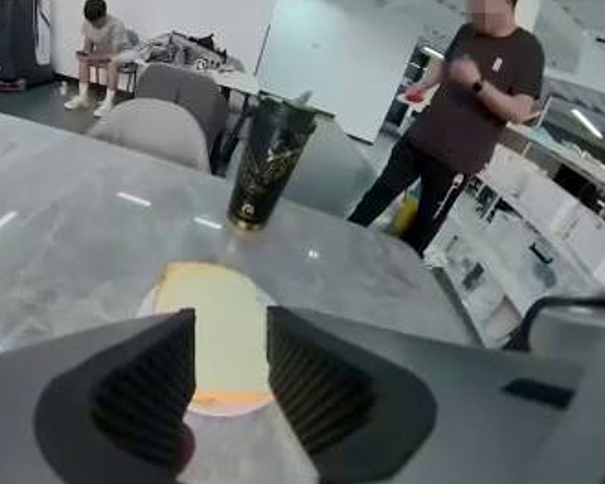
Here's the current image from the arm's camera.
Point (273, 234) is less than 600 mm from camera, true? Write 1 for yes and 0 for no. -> 1
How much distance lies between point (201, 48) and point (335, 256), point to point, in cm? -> 154.0 cm
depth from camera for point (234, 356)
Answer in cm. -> 25.2 cm
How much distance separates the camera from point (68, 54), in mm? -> 1803 mm
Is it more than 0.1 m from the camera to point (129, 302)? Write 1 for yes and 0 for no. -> 1
